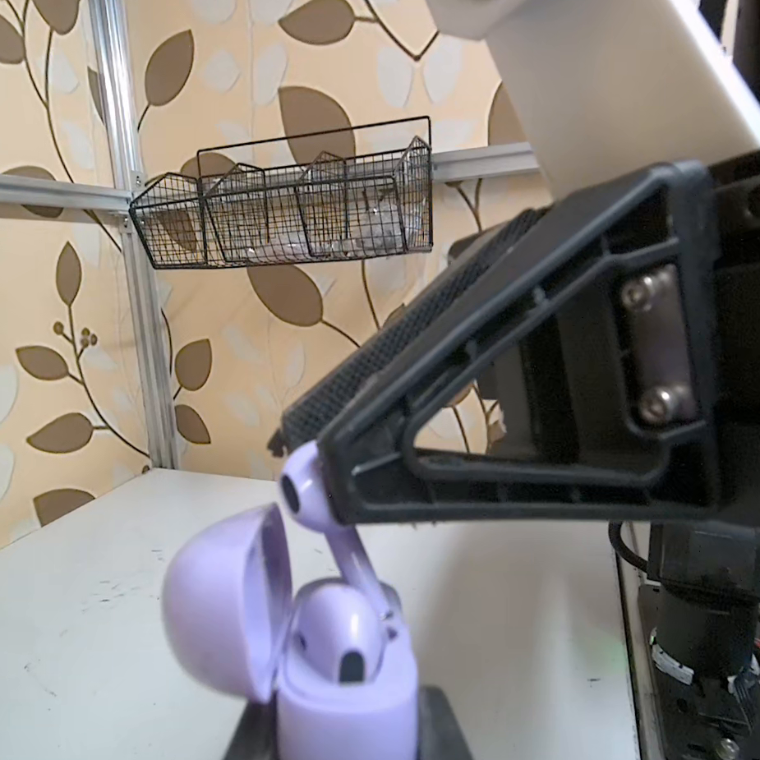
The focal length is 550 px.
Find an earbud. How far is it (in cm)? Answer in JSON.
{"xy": [336, 634], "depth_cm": 8.3}
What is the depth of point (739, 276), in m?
0.12
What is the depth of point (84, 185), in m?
0.78
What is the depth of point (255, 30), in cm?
75.9
